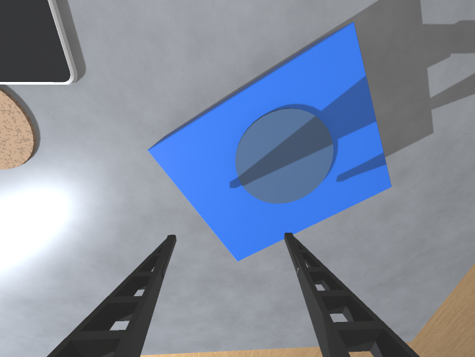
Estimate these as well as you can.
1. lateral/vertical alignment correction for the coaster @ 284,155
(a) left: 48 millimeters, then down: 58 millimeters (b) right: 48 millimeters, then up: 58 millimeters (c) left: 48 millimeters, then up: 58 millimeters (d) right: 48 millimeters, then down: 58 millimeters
b
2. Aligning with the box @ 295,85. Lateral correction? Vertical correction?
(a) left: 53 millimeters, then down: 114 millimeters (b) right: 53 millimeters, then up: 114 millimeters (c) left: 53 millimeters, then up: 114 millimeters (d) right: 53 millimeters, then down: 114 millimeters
b
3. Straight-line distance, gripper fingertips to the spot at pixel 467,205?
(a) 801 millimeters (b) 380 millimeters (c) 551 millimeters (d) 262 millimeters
b
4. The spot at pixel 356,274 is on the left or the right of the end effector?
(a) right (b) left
a
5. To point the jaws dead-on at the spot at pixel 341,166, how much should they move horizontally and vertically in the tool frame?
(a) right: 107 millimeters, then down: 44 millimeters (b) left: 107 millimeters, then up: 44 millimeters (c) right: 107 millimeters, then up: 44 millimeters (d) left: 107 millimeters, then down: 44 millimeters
c
